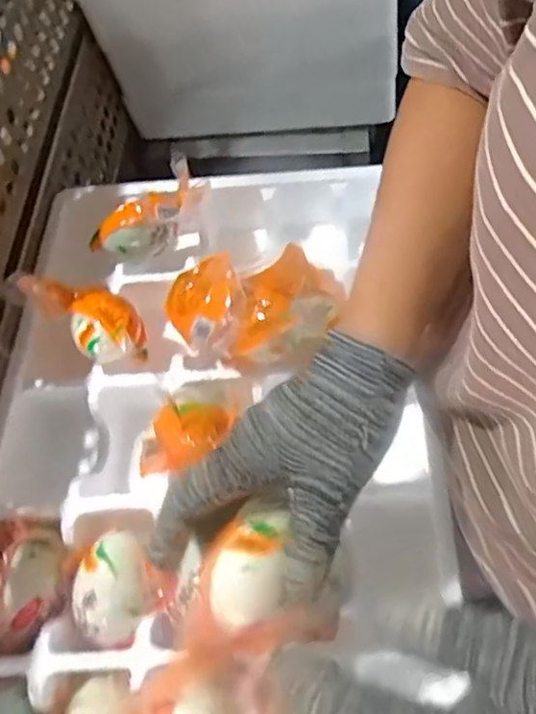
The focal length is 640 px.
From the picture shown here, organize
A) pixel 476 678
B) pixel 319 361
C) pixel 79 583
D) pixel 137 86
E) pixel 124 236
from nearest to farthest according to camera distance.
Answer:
1. pixel 476 678
2. pixel 319 361
3. pixel 79 583
4. pixel 124 236
5. pixel 137 86

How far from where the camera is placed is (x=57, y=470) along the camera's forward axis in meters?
0.49

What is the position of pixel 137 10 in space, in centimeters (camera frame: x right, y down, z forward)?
(-11.7, -31.1, 55.3)

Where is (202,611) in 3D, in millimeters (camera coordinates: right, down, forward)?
(-35, 141, 397)

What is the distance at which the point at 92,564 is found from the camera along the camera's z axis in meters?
0.42

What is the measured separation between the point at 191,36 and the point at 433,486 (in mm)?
457

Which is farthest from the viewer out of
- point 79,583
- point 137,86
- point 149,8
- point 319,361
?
point 137,86

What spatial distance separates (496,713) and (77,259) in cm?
44.5

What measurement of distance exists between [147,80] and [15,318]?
0.31 m

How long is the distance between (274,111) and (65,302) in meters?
0.34

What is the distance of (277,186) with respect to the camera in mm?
510

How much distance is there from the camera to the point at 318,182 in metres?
0.51

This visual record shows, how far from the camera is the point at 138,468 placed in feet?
1.48

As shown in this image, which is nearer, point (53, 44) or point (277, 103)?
point (53, 44)

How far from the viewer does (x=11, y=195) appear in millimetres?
487

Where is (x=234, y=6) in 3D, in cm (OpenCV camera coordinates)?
(-3.2, -32.0, 55.3)

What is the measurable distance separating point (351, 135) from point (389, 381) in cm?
48.5

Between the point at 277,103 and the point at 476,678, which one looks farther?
the point at 277,103

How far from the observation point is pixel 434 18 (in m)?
0.34

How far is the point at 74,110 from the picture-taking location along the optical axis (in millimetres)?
581

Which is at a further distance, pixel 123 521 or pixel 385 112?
pixel 385 112

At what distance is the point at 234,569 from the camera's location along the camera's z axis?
302mm

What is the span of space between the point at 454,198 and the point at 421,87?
8.2 centimetres
